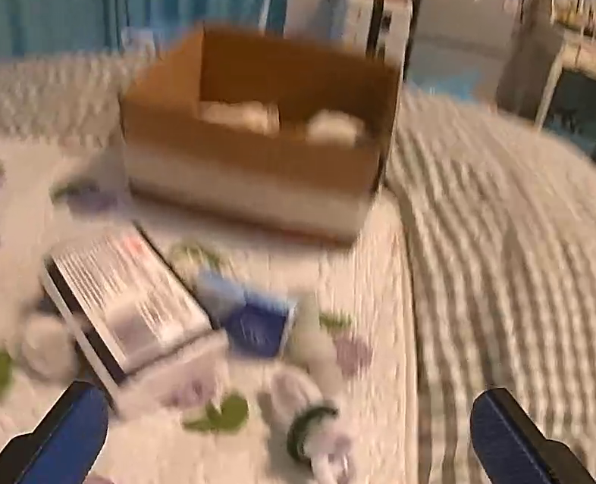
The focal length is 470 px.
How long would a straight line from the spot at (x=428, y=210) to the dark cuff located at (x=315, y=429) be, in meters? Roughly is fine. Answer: 0.28 m.
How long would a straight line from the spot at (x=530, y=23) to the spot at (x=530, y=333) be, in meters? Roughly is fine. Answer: 2.05 m.
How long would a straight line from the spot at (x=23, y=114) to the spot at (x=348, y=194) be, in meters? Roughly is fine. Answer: 0.45 m.
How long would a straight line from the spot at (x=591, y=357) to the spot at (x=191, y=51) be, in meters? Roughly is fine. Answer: 0.49 m.
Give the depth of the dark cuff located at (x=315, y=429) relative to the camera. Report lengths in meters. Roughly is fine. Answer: 0.26 m.
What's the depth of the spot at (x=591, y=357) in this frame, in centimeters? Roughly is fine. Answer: 34 cm.
